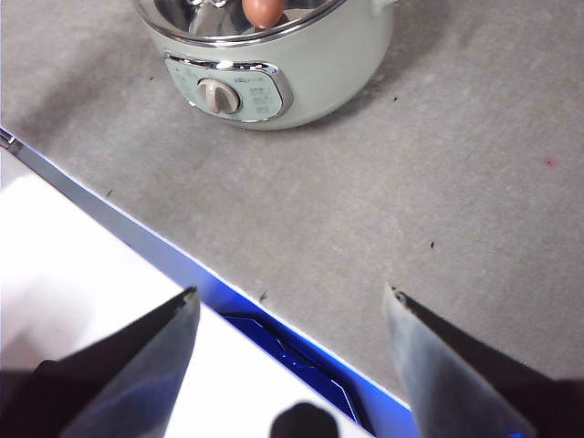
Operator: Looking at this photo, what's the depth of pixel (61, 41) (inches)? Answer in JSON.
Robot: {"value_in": 22.3}
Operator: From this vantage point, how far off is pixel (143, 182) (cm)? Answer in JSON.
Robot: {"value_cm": 45.2}
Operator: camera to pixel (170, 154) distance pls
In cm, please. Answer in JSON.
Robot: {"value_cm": 46.1}
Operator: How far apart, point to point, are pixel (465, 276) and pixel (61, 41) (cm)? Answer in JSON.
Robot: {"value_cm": 59.2}
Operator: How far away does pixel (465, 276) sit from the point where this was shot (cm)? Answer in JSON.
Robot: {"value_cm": 35.3}
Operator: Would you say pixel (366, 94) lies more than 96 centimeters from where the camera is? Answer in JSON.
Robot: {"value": false}
